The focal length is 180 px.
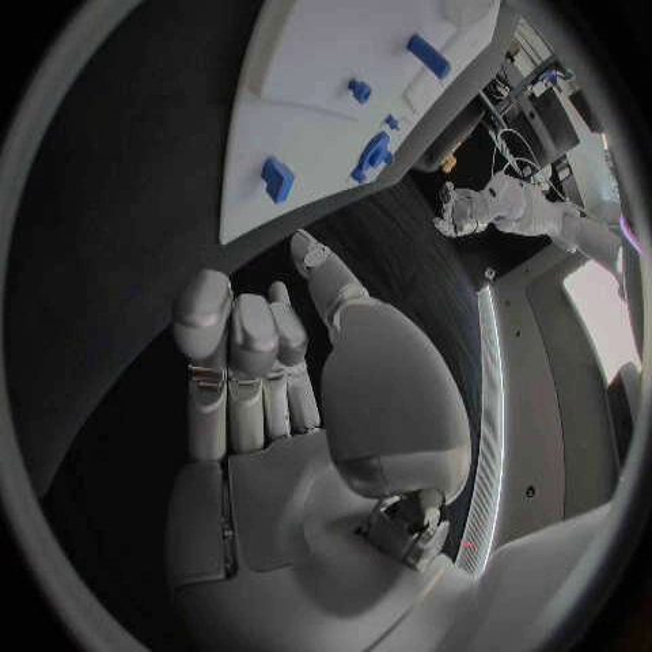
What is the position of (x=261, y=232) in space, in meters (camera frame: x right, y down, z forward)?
(-0.075, -0.094, 0.214)

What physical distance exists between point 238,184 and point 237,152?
24 mm

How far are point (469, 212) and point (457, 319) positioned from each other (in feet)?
4.602

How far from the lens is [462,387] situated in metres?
1.124

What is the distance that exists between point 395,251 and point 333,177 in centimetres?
110.4

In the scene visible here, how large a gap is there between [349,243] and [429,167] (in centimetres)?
86.5

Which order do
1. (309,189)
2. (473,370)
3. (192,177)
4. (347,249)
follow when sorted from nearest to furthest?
(192,177) < (309,189) < (347,249) < (473,370)

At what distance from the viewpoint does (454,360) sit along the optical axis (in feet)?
3.814

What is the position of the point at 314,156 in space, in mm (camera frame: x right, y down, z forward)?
(-6, -139, 158)

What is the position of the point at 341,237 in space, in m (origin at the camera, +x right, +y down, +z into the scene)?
(0.115, -0.389, 0.955)

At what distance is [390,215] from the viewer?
1.330 m

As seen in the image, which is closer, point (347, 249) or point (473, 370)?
point (347, 249)

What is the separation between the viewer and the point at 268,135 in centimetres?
9.7

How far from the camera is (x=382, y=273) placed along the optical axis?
3.354 feet

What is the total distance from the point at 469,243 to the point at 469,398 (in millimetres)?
1981

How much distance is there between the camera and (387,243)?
45.67 inches

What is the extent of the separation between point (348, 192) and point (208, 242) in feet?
0.994

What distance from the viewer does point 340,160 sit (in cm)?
20.0

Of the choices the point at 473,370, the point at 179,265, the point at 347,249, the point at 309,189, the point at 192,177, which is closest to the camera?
the point at 192,177

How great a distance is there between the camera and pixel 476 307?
186.4 cm

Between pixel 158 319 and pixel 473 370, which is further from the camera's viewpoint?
pixel 473 370

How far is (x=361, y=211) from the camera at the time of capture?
1143mm

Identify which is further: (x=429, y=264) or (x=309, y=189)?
(x=429, y=264)
